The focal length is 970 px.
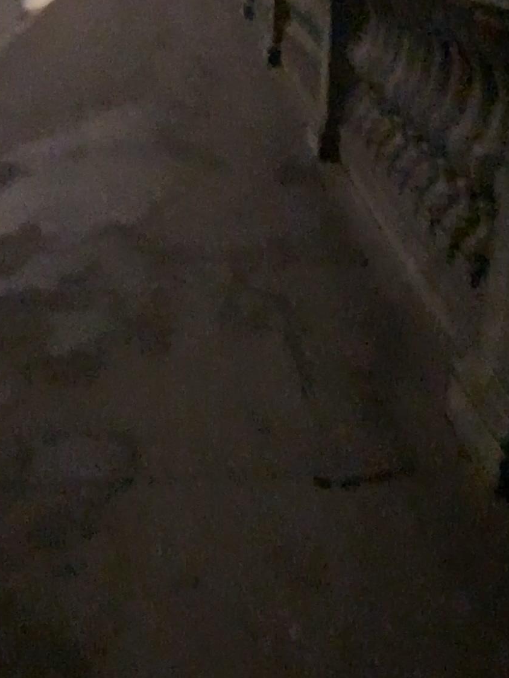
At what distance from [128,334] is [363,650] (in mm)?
1565

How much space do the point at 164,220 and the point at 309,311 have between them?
1.13 meters

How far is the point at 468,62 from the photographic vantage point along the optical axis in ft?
9.79

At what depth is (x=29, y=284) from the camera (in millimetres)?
3516

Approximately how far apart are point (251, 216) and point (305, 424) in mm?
1794

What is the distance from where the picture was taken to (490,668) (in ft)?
5.76

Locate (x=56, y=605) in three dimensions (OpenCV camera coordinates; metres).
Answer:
(-0.40, 0.53, 1.92)

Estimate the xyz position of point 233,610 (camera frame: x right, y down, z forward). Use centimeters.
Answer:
(-4, 54, 191)

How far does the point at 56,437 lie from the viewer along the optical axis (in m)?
2.52

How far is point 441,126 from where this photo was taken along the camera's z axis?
3.35m

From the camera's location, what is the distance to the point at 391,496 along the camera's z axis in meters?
2.26

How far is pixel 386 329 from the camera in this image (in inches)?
122

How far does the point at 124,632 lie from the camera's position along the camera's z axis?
185cm

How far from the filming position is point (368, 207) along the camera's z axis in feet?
13.3

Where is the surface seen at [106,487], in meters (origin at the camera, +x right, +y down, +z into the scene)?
(-0.36, 0.36, 2.31)
